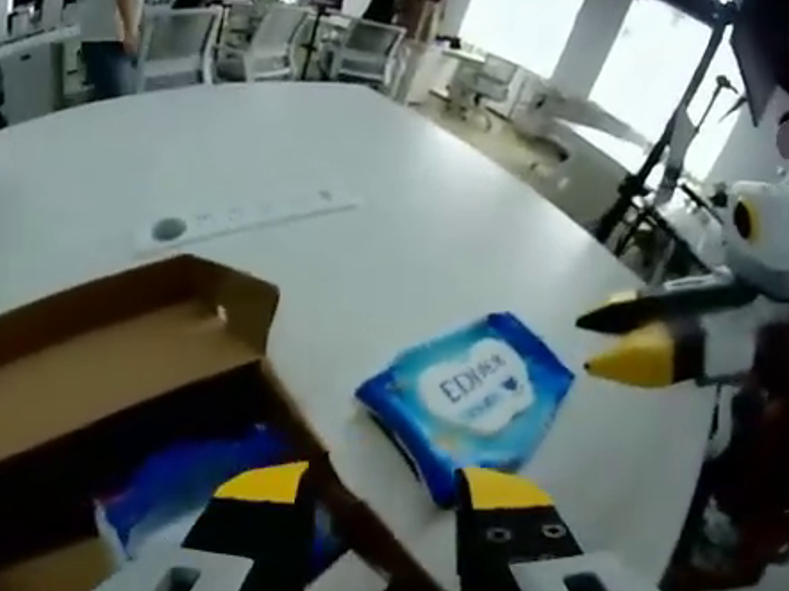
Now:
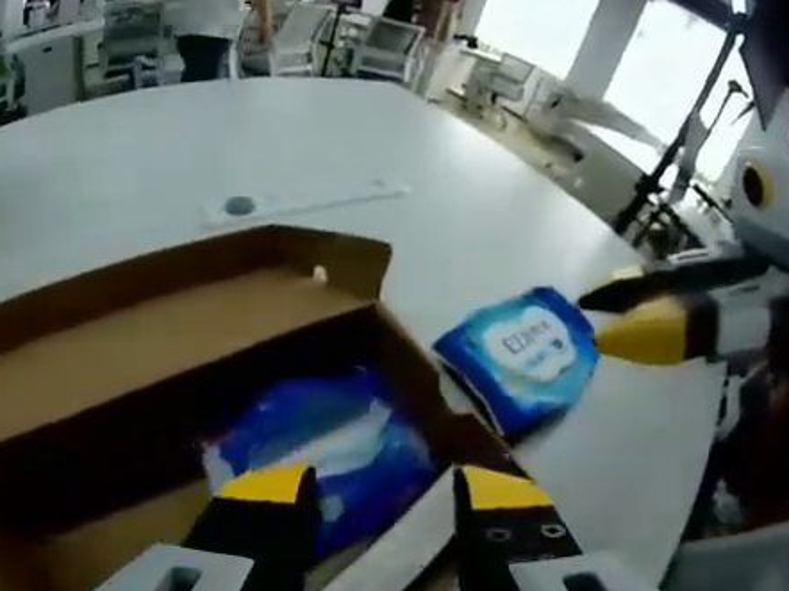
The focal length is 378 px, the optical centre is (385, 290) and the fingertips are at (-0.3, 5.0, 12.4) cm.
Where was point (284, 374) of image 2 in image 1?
[178, 433]
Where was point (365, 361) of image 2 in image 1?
[265, 419]
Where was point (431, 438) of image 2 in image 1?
[334, 511]
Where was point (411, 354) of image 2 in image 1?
[297, 422]
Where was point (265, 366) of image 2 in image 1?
[161, 422]
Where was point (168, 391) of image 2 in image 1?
[76, 443]
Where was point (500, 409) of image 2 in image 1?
[430, 471]
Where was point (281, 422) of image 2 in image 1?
[167, 487]
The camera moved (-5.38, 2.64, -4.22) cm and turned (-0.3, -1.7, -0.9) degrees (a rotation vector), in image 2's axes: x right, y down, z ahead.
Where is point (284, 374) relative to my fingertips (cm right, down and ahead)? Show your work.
Match in image 1: (178, 433)
Lens distortion: too large to triangulate
Estimated depth ≈ 22.1 cm
Right of the camera ≈ -6.2 cm
Down from the camera ≈ 5.1 cm
From the fingertips = (right, down, depth) − fingertips = (-6.2, 5.1, 22.1) − (-0.3, 5.0, 12.4) = (-5.9, 0.1, 9.7) cm
Would closing now pinch that exact spot? no
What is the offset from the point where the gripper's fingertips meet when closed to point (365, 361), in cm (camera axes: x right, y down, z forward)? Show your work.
Match in image 1: (265, 419)
Lens distortion: too large to triangulate
Estimated depth ≈ 25.3 cm
Right of the camera = (x − centre x) × depth ÷ focal length = (365 − 385) × 25.3 ÷ 378 = -1.3 cm
Down from the camera = (y − centre y) × depth ÷ focal length = (361 − 290) × 25.3 ÷ 378 = 4.8 cm
From the fingertips = (right, down, depth) − fingertips = (-1.3, 4.8, 25.3) − (-0.3, 5.0, 12.4) = (-1.0, -0.2, 12.9) cm
Would closing now pinch that exact spot? no
